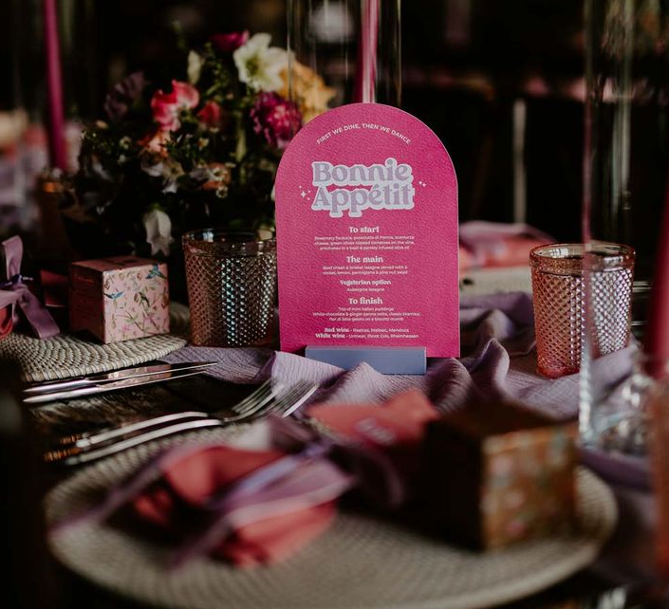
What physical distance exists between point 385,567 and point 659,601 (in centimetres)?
16

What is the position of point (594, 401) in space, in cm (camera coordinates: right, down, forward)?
(21, 8, 76)

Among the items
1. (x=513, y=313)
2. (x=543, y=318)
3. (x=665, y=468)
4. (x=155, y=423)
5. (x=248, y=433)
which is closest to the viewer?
(x=665, y=468)

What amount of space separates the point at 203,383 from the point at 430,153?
336 mm

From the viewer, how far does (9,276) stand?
45.5 inches

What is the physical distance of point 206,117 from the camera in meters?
1.28

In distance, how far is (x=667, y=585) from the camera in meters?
0.56

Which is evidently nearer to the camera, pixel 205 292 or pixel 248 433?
pixel 248 433

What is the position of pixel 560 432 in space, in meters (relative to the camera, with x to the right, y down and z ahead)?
(0.14, 0.08, 0.58)

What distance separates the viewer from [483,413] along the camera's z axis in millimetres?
602

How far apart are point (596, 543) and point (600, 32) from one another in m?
0.49

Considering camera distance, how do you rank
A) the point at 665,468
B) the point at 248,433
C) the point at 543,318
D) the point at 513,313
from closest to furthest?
the point at 665,468 → the point at 248,433 → the point at 543,318 → the point at 513,313

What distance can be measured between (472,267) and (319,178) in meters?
0.62

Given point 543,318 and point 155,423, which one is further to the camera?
point 543,318

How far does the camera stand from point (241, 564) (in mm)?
573

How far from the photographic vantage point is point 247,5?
7926mm

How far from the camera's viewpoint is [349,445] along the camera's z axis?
0.67 m

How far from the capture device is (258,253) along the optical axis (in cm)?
109

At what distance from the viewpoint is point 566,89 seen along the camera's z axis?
415cm

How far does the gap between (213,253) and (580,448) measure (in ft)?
1.61

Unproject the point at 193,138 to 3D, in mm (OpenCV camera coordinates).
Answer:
(-181, -213, 1223)

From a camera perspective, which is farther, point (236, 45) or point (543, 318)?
point (236, 45)

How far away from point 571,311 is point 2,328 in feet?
2.14
